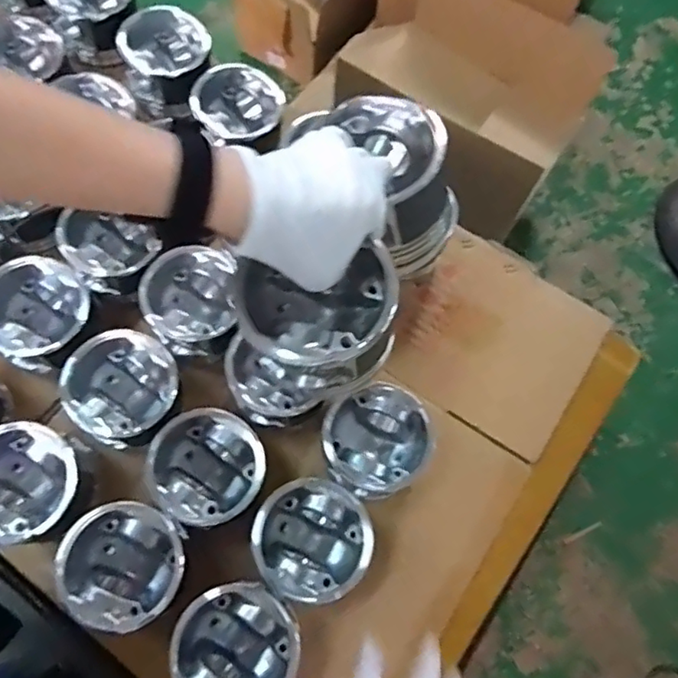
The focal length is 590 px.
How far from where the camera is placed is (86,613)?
53.4 cm

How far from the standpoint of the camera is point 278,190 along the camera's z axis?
1.154 ft

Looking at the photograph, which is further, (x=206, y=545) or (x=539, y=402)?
(x=539, y=402)

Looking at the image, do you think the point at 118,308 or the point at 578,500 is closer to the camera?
the point at 118,308

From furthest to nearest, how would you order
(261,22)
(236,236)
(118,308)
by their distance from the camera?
(261,22) → (118,308) → (236,236)

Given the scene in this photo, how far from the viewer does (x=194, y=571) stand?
60.9 centimetres

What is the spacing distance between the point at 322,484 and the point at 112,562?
0.229m

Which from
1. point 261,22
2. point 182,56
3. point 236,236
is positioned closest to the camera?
point 236,236

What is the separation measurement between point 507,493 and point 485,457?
1.83 inches

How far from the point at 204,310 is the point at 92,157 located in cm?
40.4

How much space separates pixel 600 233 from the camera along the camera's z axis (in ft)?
5.640

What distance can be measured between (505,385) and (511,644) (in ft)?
2.935

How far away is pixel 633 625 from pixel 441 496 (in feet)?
3.433

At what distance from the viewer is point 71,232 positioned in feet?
2.276

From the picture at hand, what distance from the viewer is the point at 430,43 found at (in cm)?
152.3

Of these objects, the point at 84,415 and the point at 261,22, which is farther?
the point at 261,22

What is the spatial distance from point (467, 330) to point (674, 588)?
1048 mm

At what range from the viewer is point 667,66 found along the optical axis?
6.471 feet

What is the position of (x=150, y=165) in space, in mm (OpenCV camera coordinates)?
(-102, -94, 319)

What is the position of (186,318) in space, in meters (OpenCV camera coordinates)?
(-0.168, -0.022, 0.647)

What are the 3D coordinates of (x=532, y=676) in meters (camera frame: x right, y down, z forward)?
(0.447, 0.779, 1.356)

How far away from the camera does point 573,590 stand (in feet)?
4.698

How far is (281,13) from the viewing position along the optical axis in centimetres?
160.8
